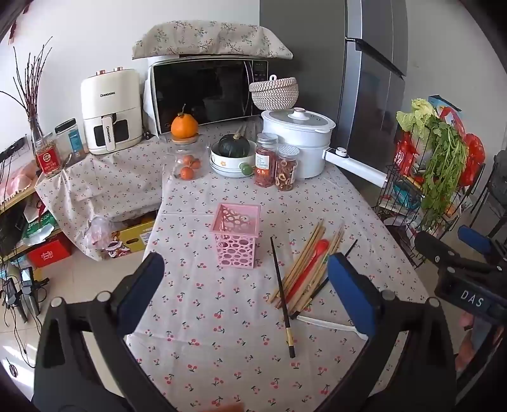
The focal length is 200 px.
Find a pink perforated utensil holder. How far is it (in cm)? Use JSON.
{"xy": [236, 223], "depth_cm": 37.4}
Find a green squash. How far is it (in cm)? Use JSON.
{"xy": [231, 145], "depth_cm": 56.6}
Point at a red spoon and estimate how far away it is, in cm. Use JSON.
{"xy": [321, 246], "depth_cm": 38.3}
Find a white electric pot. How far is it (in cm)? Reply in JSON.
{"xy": [307, 131], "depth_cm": 47.7}
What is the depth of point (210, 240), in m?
0.408
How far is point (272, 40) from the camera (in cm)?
55.5
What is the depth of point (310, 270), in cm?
34.6
